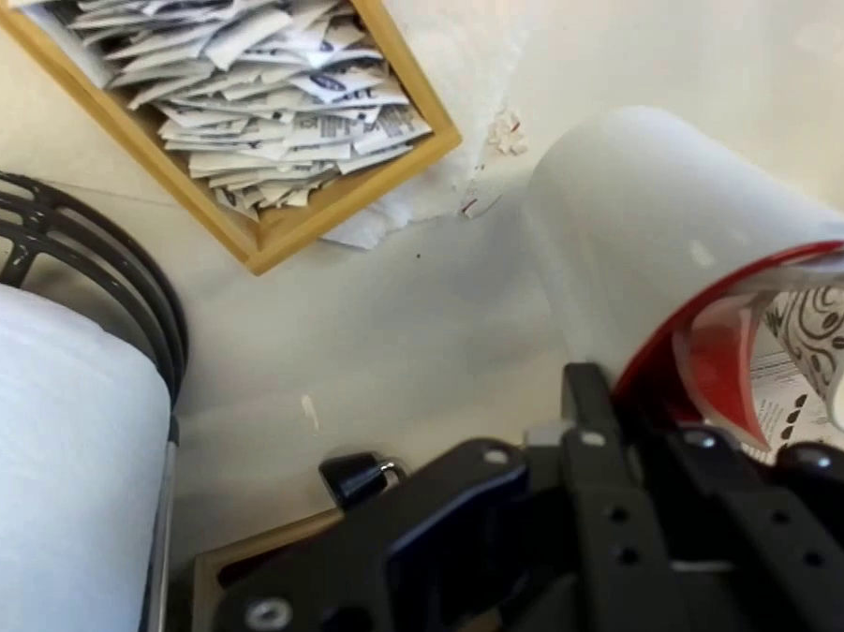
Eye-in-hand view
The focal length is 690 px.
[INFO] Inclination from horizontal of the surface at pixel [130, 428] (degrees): 86°
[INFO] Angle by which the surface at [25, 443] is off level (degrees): 87°
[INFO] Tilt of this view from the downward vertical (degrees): 39°
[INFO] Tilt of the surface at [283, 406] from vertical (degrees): 90°
